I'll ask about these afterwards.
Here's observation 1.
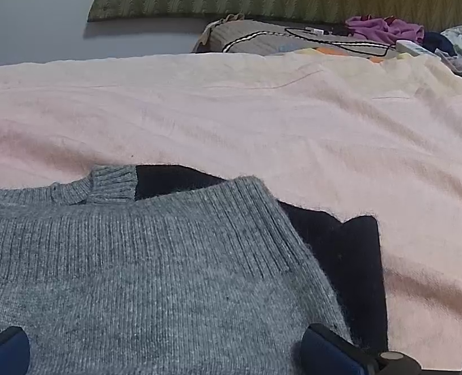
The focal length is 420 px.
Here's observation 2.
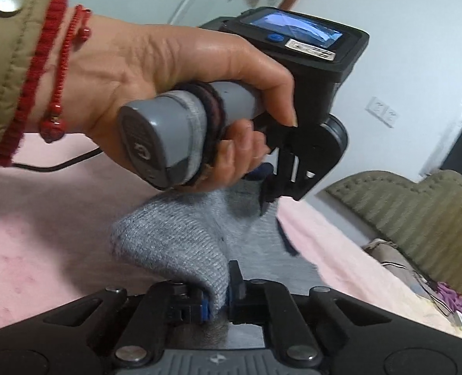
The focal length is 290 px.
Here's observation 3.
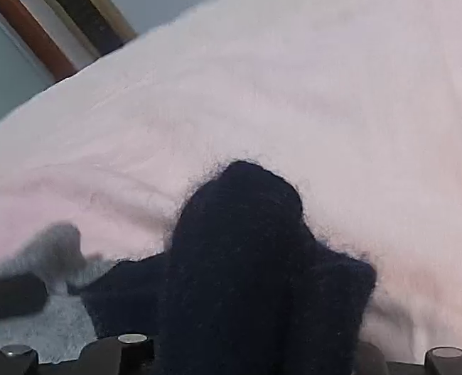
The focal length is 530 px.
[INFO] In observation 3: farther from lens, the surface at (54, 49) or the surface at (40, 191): the surface at (54, 49)
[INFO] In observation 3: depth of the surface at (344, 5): 34.2 cm
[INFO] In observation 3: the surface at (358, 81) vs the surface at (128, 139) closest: the surface at (358, 81)
